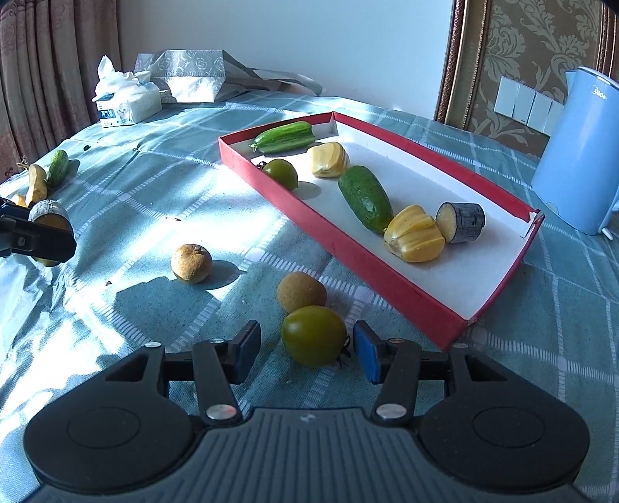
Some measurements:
Would cropping away the right half of this picture keep the part of the red tray at (454,292) in view? no
A curtain is lowered over the photo from its top edge. Which of the dark green cucumber at (362,189) or the green tomato at (314,336) gets covered first? the dark green cucumber
Reading the image line by line, starting at the top like a page of text, which of the dark green cucumber at (362,189) or the green tomato at (314,336) comes earlier? the dark green cucumber
